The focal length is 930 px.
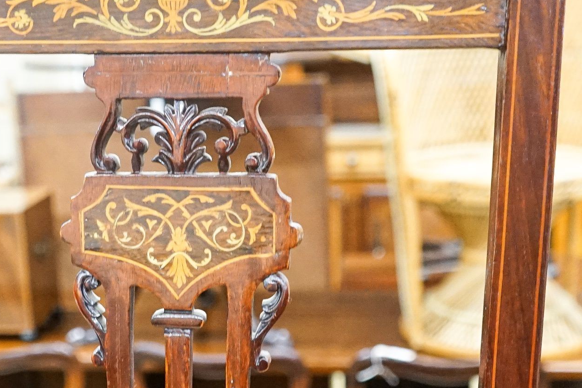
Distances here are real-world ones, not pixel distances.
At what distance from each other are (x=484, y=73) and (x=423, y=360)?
3.09 ft

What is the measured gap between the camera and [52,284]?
2.13 metres

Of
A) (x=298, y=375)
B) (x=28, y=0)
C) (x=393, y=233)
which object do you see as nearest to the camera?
(x=28, y=0)

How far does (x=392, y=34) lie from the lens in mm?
568

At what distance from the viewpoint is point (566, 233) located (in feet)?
7.52

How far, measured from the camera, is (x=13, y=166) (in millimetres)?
2644

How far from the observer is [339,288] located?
94.8 inches

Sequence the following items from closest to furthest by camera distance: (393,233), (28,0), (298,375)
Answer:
(28,0), (298,375), (393,233)

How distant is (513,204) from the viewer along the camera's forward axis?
584mm

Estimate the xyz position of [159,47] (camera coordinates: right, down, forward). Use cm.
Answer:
(-8, -9, 58)

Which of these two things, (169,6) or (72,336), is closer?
(169,6)

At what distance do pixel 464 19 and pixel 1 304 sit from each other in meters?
1.60

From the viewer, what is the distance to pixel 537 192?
58 cm

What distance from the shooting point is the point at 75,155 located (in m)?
2.26

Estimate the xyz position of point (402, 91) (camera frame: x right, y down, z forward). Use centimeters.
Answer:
(23, -21, 203)

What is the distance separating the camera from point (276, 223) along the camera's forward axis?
1.97 ft

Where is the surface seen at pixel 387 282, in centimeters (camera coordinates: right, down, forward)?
(25, 23, 245)

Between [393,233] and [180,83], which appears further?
[393,233]

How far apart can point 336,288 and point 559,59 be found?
72.4 inches

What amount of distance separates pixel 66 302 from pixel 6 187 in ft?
1.07

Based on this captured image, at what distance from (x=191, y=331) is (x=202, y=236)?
68mm

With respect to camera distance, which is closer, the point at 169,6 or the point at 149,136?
the point at 169,6

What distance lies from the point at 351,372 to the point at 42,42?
3.33 feet
